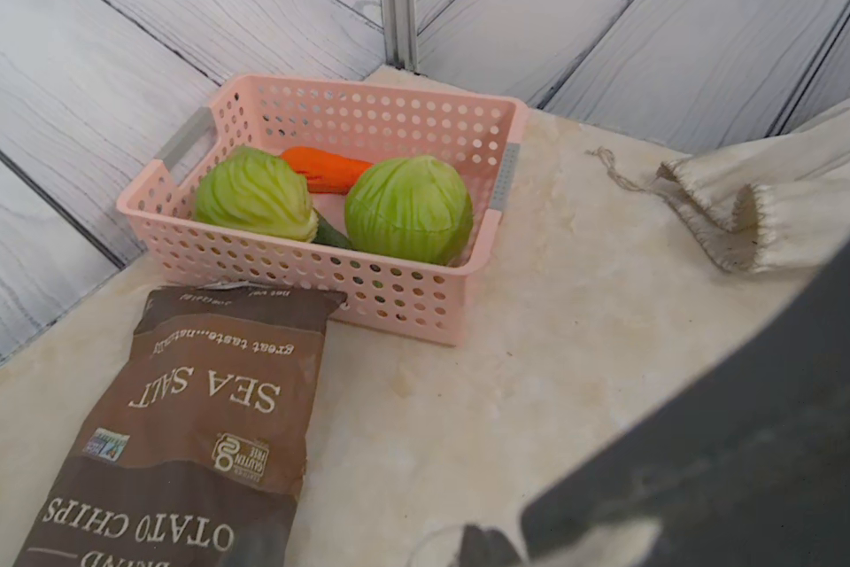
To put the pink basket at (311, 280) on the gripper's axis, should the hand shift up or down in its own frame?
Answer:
In gripper coordinates, the vertical direction toward the pink basket at (311, 280) is down.
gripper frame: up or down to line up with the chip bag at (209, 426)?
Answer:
For pointing at the chip bag at (209, 426), the required vertical shift in gripper coordinates is down.
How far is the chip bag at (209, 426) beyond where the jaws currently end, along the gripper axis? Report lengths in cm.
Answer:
The forward distance from the fingertips along the gripper's pointing direction to the chip bag at (209, 426) is 19.3 cm.
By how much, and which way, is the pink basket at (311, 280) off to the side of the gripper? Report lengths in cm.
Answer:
The left-right offset of the pink basket at (311, 280) with respect to the end effector is 2.7 cm left.
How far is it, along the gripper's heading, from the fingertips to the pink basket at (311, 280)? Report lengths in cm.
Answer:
The forward offset of the pink basket at (311, 280) from the gripper's fingertips along the approach axis is 28.2 cm.
